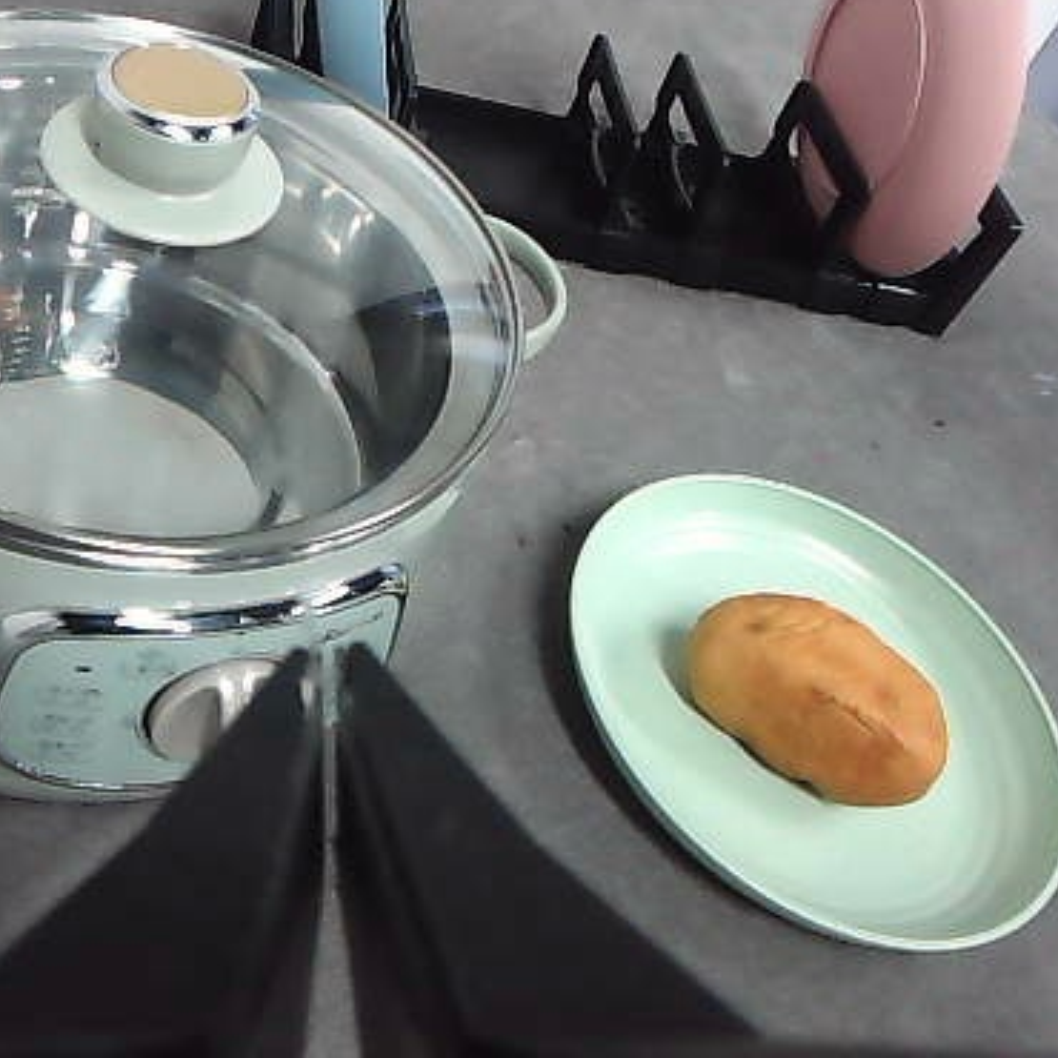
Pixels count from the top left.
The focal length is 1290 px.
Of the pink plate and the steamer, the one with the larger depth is the pink plate.
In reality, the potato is 6.2 cm wide.
